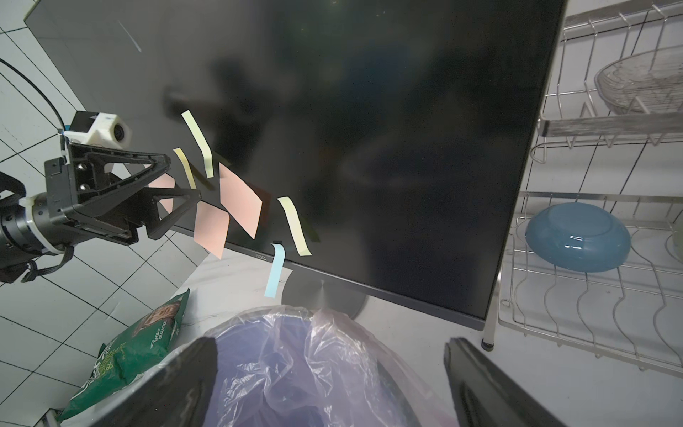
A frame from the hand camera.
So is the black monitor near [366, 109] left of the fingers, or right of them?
right
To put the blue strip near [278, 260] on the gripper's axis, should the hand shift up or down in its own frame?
down
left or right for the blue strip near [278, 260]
left
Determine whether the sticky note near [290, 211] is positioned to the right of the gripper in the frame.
no
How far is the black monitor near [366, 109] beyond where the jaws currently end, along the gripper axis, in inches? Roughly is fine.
5 in
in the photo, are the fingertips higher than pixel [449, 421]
yes
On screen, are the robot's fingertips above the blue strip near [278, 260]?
no
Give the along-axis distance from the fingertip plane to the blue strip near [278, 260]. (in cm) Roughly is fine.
21 cm
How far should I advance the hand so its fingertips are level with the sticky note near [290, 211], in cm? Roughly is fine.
19 cm
